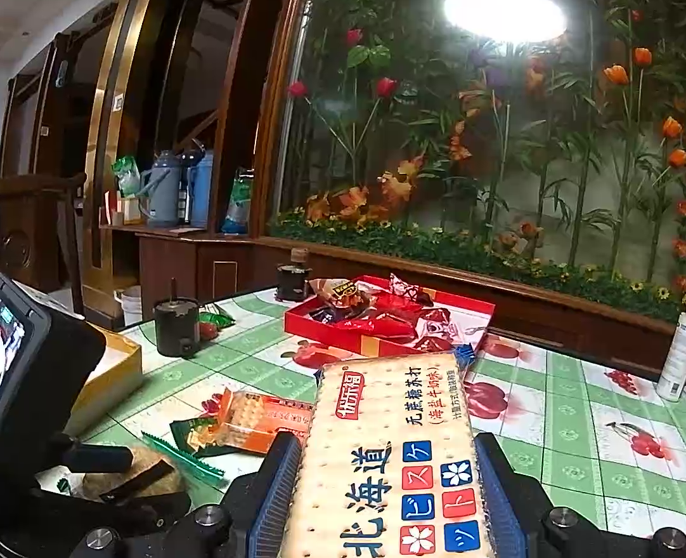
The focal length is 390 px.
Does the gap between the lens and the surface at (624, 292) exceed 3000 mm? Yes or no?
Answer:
No.
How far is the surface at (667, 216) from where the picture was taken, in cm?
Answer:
101.2 cm.
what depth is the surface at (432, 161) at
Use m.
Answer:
1.317 m.
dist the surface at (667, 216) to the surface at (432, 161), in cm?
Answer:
88.6 cm.
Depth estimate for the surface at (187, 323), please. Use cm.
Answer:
43.8 cm.
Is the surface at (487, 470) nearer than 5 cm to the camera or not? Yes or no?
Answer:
No.
